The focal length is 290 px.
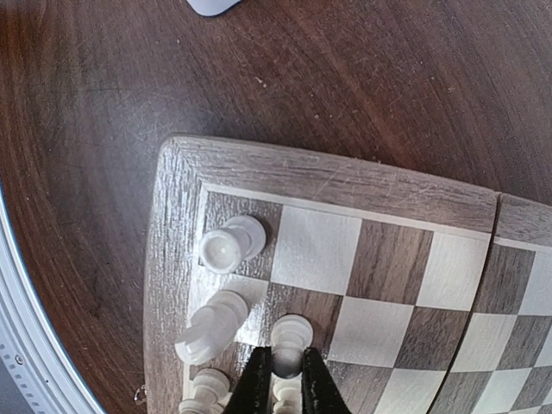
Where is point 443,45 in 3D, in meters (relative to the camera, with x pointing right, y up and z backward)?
(0.084, 0.082, -0.119)

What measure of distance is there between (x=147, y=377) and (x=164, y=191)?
9.7cm

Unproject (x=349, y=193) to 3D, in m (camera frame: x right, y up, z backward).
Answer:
(0.025, 0.004, -0.105)

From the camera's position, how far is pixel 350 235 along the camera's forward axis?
10.6 cm

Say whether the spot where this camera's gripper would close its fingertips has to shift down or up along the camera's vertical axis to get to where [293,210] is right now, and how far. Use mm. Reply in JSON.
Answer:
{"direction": "up", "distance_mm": 53}

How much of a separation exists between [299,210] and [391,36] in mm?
100

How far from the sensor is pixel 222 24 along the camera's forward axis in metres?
0.132

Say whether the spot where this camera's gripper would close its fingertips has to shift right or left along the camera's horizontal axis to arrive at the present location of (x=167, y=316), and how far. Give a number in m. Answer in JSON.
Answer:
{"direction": "left", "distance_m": 0.052}

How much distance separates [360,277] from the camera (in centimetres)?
10.6

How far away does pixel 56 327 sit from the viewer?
15.9 cm

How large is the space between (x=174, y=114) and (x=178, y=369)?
127 mm

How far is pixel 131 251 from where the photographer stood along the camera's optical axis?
145 millimetres

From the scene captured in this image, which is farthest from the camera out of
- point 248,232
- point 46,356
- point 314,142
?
point 46,356

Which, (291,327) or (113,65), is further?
(113,65)

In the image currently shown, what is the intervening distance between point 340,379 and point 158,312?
8.6 cm

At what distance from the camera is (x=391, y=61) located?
0.124 meters

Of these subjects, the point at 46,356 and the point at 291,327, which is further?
the point at 46,356

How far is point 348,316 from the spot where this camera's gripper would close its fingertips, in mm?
32

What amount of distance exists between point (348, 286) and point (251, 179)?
2.16 inches

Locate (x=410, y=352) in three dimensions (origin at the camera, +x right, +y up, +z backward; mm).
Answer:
(56, -63, -105)

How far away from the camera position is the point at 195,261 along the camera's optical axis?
11.5 centimetres

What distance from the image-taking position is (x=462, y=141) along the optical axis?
0.122 meters

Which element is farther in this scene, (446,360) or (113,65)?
(113,65)

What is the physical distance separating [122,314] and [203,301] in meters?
0.074

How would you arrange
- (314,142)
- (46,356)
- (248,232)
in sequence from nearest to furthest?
(248,232) < (314,142) < (46,356)

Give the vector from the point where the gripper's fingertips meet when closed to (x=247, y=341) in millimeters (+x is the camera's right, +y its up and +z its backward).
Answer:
(-15, -3, -22)

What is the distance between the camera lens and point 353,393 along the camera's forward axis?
4.31 inches
